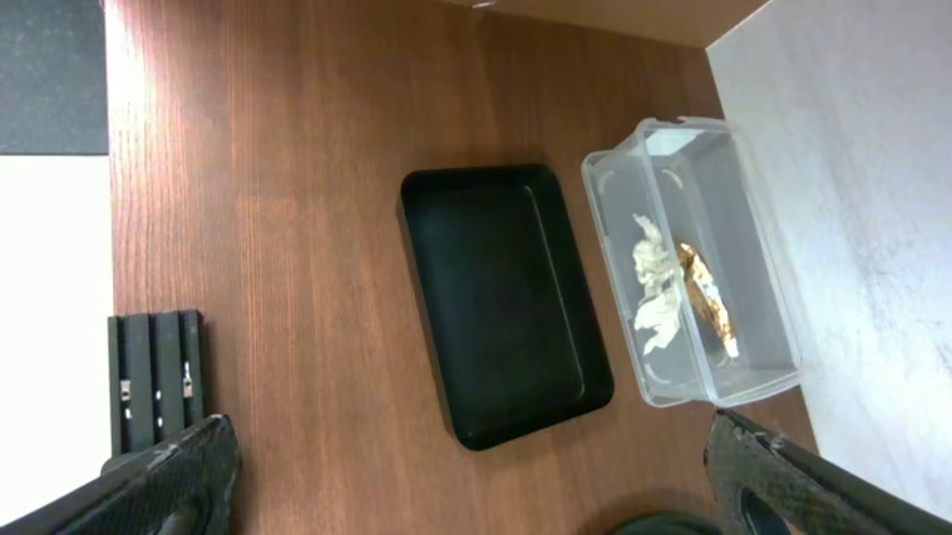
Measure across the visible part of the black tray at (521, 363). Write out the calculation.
Real span ≈ 28.0 cm
Opposite edges: (468, 170), (538, 428)
Span in pixels = √((538 − 468)² + (428 − 170)²) = 267 px
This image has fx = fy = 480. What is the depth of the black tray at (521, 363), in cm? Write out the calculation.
Depth = focal length × real span / span in pixels = 480 × 28.0 / 267 = 50.3 cm
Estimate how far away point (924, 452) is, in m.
0.567
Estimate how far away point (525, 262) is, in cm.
53.9
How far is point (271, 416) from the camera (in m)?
0.401
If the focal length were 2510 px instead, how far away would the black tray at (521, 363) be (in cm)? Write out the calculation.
Depth = focal length × real span / span in pixels = 2510 × 28.0 / 267 = 263.2 cm
